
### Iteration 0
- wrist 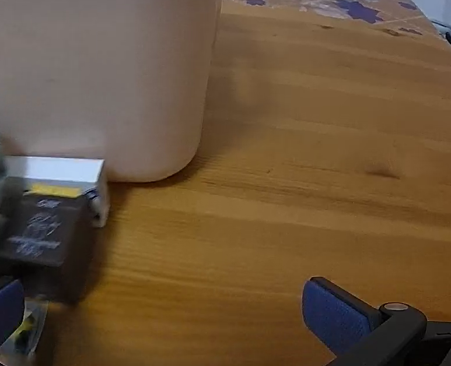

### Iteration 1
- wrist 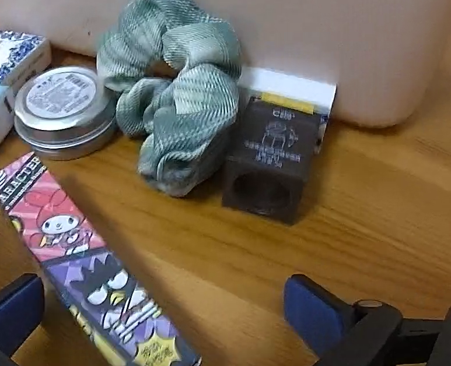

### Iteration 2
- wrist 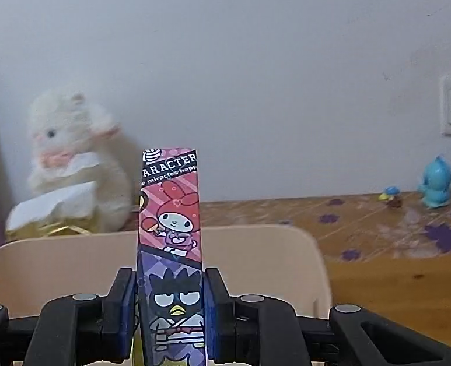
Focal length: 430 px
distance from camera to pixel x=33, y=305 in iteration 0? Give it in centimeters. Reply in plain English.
The distance between the camera and pixel x=33, y=305 in iteration 0 comes out to 17 centimeters.

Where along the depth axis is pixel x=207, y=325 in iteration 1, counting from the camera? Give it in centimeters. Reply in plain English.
The scene depth at pixel x=207, y=325 in iteration 1 is 15 centimeters.

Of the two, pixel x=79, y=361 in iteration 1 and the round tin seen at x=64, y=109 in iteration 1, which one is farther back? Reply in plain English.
Seen from the camera, of pixel x=79, y=361 in iteration 1 and the round tin seen at x=64, y=109 in iteration 1 the further one is the round tin seen at x=64, y=109 in iteration 1.

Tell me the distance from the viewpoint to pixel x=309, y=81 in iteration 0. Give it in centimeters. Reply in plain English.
Pixel x=309, y=81 in iteration 0 sits 35 centimeters from the camera.

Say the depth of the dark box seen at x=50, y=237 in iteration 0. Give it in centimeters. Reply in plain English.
Seen from the camera, the dark box seen at x=50, y=237 in iteration 0 lies at a depth of 17 centimeters.

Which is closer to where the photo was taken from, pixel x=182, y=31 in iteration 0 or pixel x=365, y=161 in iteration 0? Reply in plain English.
Of pixel x=182, y=31 in iteration 0 and pixel x=365, y=161 in iteration 0, nearest the camera position is pixel x=182, y=31 in iteration 0.

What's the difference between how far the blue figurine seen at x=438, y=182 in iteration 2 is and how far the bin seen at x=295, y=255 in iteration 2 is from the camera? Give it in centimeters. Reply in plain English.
From the viewpoint, the blue figurine seen at x=438, y=182 in iteration 2 is farther than the bin seen at x=295, y=255 in iteration 2 by approximately 22 centimeters.

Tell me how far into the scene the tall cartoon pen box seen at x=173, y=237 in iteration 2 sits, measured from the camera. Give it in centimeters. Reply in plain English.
The distance between the lens and the tall cartoon pen box seen at x=173, y=237 in iteration 2 is 14 centimeters.

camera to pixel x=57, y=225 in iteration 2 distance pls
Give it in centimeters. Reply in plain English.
The camera sees pixel x=57, y=225 in iteration 2 at a depth of 53 centimeters.

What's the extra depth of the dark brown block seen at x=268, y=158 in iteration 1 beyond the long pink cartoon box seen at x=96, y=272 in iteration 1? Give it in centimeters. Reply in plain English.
Relative to the long pink cartoon box seen at x=96, y=272 in iteration 1, the dark brown block seen at x=268, y=158 in iteration 1 is further back by 3 centimeters.

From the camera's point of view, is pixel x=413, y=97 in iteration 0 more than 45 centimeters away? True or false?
False.

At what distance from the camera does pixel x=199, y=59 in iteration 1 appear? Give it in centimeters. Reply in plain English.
The z-distance from the camera to pixel x=199, y=59 in iteration 1 is 16 centimeters.

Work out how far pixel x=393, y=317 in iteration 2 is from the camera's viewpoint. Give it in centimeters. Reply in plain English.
The range from the camera to pixel x=393, y=317 in iteration 2 is 39 centimeters.

